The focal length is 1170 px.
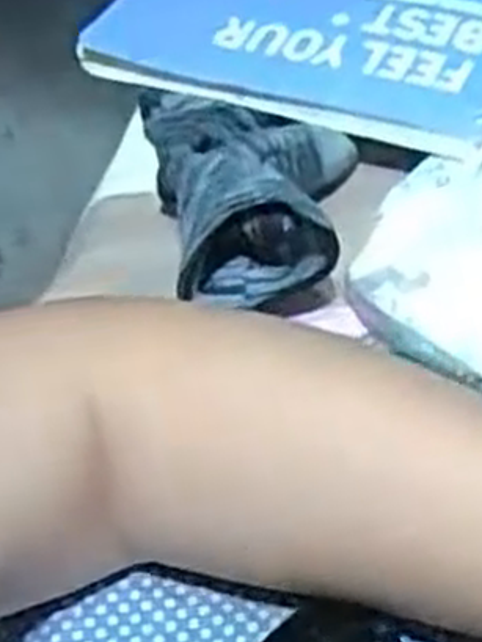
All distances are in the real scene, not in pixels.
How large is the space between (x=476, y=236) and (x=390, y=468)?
11.4 cm

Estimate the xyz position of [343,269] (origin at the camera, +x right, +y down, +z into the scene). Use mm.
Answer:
(35, -18, 409)

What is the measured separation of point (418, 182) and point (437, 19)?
0.081m

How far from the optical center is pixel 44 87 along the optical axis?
1.959m

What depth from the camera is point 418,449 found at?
0.967 feet

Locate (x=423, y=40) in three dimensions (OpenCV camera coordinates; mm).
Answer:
(71, -109, 472)

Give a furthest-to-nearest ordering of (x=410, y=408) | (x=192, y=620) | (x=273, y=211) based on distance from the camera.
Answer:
(x=273, y=211) → (x=192, y=620) → (x=410, y=408)

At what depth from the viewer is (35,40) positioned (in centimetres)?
199.5

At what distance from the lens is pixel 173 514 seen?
305mm

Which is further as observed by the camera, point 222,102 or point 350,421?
point 222,102

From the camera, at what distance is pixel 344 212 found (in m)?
0.446

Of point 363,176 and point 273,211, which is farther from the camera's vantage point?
point 363,176

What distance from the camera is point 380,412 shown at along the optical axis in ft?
0.979

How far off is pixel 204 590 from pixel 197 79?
0.716ft

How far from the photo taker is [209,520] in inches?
12.01

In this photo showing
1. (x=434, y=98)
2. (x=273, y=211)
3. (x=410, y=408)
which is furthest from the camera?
(x=434, y=98)

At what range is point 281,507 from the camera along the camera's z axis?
303mm

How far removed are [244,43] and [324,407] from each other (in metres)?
0.224

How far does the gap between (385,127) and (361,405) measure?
0.175 meters

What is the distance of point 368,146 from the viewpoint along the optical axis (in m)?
0.456

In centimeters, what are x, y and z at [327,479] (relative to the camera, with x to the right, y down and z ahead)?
(2.2, 4.1, 30.0)

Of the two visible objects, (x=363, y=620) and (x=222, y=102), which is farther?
(x=222, y=102)
